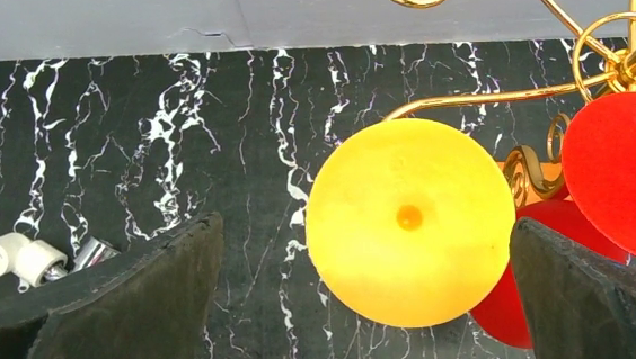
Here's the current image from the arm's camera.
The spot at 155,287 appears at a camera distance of 11 centimeters.
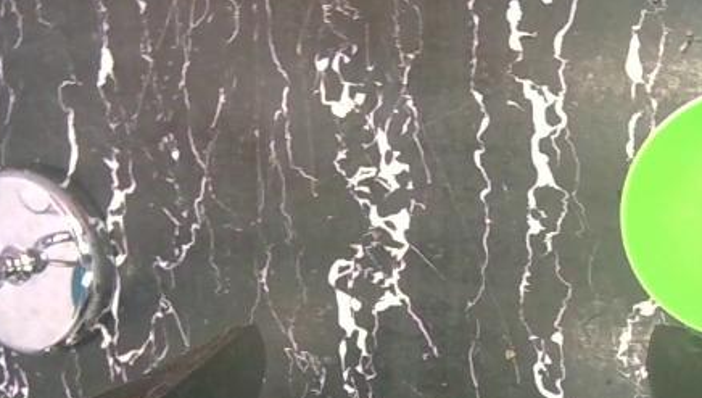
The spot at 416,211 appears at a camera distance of 44 centimeters.
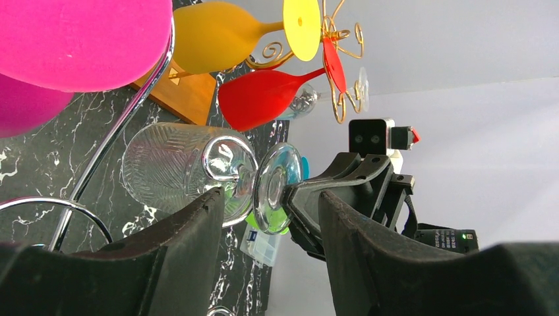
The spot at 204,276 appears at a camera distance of 11 centimeters.
